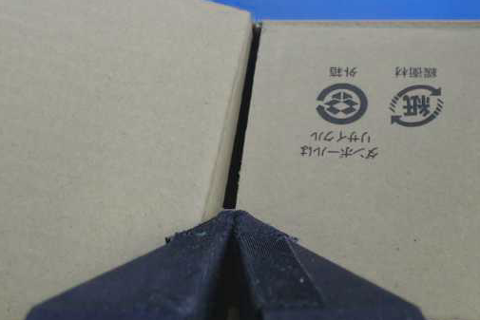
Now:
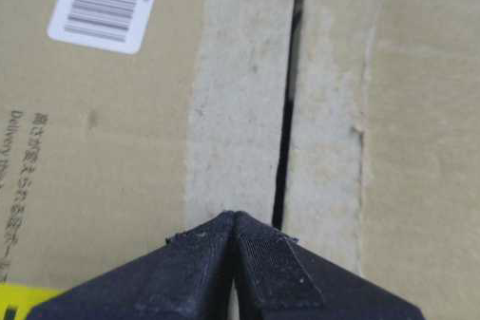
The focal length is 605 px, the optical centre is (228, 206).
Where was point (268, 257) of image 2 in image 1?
on the gripper
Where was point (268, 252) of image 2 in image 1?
on the gripper
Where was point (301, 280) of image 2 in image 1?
on the gripper
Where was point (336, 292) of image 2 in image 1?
on the gripper
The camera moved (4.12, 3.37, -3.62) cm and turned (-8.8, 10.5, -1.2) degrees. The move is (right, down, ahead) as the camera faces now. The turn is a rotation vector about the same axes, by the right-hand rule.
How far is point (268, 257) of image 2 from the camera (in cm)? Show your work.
Match in image 1: it moves with the camera, so can't triangulate
Depth ~ 11.0 cm
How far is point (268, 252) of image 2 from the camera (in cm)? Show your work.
Match in image 1: it moves with the camera, so can't triangulate
Depth ~ 11.4 cm
